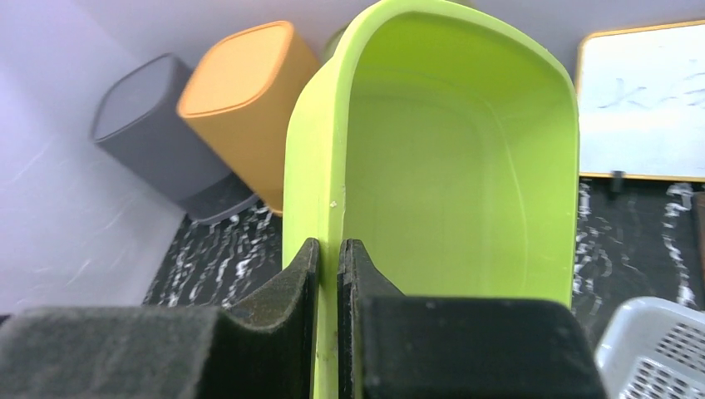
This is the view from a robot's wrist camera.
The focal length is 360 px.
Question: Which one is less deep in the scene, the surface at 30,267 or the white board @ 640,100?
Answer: The white board @ 640,100 is closer.

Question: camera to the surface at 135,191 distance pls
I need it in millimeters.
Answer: 850 mm from the camera.

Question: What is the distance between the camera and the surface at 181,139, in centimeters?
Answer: I'd say 68.6 cm.

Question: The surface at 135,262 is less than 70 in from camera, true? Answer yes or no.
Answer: Yes.

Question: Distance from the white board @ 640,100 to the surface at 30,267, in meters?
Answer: About 1.077 m, straight-line.

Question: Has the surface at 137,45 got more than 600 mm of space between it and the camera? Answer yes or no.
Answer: Yes.

